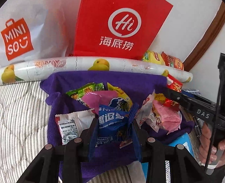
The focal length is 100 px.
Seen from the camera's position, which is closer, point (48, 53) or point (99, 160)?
point (99, 160)

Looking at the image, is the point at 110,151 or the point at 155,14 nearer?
the point at 110,151

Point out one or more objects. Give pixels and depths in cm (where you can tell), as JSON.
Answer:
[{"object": "red packet", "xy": [174, 85], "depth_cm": 17.7}, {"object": "white Miniso bag", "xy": [18, 36]}, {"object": "blue chocolate chip cookie packet", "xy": [112, 121], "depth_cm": 10.9}, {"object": "blue-white box", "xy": [184, 138], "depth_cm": 16.5}, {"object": "purple towel", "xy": [132, 83], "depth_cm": 28.1}]

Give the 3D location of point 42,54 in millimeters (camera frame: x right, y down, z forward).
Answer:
(-167, -90, 183)

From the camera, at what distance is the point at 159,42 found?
402 mm

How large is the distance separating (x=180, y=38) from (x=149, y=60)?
27.7 centimetres

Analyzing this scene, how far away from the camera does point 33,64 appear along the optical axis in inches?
6.66

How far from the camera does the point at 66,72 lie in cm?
20.7

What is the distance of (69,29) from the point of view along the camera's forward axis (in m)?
0.255

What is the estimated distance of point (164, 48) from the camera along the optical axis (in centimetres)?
44.2

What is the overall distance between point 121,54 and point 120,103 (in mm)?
183

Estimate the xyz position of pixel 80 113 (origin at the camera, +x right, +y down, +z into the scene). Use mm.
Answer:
(-49, 33, 144)

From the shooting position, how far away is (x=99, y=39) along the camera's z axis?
23.4cm

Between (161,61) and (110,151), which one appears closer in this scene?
(110,151)

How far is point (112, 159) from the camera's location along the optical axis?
144 mm

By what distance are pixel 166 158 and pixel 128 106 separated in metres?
0.114

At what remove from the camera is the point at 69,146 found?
63 mm

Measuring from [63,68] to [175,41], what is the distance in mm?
537
